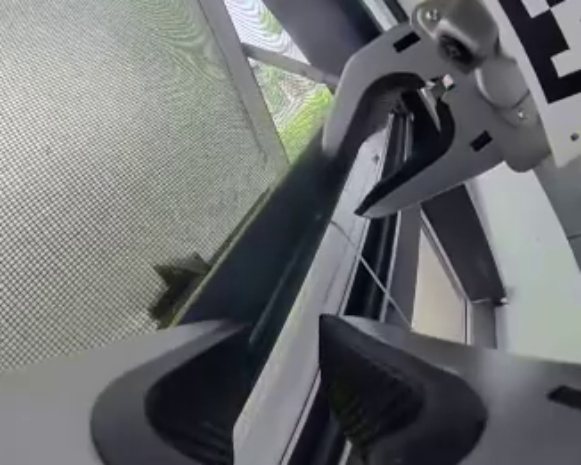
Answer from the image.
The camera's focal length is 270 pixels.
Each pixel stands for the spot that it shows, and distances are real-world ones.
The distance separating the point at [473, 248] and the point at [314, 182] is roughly 709 millimeters.
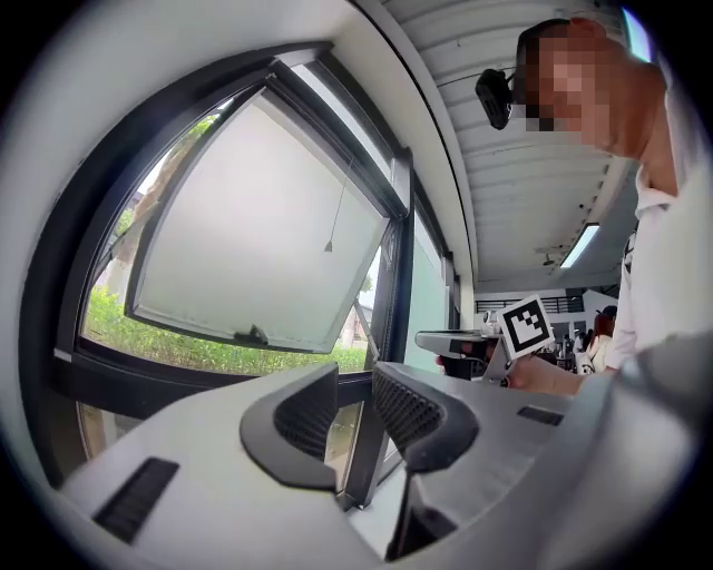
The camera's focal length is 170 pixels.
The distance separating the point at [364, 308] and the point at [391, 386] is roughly 708 millimeters.
